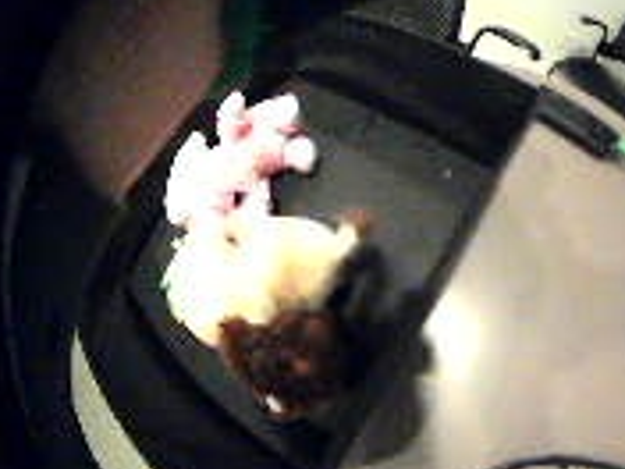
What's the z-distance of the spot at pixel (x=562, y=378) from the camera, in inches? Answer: around 6.4 inches
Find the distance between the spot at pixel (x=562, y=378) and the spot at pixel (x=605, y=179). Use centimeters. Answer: around 28.7 centimeters
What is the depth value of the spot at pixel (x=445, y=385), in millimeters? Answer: around 201 millimeters
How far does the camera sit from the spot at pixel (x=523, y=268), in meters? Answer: around 0.215 meters
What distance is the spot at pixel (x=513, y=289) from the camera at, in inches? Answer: around 8.3 inches
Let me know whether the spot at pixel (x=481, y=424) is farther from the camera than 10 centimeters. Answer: yes
